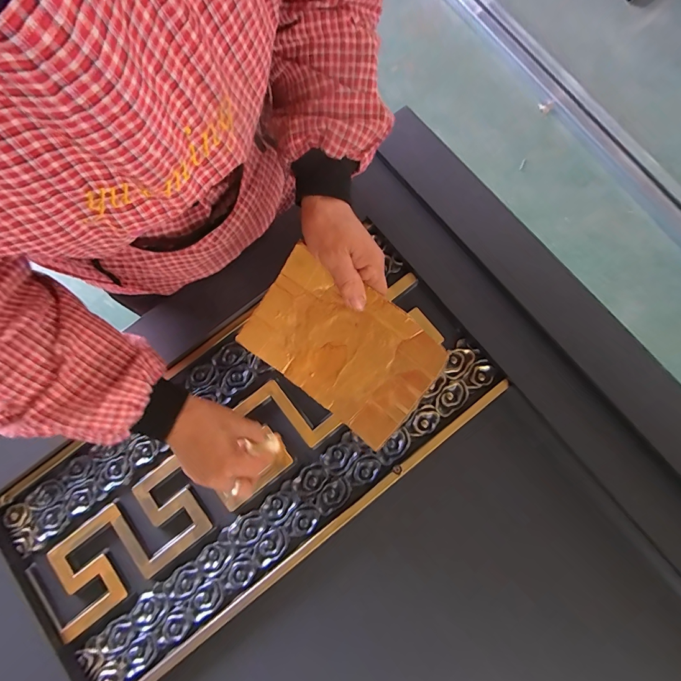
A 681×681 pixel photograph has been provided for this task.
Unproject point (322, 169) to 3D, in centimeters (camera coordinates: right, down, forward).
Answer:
(-1.5, -14.7, 31.7)

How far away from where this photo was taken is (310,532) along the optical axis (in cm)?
41.4

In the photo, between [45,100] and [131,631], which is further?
[131,631]

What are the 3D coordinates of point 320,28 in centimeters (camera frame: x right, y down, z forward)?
(-1.5, -23.4, 27.7)

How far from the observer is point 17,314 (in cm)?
28.6

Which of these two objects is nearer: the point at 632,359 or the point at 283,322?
the point at 283,322

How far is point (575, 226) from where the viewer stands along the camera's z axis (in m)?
1.288

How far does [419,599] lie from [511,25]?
1.682 metres

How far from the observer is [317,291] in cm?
34.0

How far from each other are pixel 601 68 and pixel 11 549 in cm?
194.2

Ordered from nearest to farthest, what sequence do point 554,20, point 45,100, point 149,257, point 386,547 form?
point 45,100
point 149,257
point 386,547
point 554,20

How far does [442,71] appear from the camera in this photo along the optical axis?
1421 mm

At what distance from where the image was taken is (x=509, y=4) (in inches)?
53.17

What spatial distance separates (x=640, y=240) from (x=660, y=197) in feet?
0.466

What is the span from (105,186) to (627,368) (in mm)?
528

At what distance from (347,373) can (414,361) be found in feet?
0.208

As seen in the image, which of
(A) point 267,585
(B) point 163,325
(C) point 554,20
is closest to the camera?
(A) point 267,585

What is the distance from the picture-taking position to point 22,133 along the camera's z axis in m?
0.182

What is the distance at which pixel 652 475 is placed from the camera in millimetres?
386

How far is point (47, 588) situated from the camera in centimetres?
41.2

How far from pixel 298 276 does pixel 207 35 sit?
178 mm

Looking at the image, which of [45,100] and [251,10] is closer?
[45,100]

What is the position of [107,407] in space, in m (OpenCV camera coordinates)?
(-0.187, 0.054, 0.297)
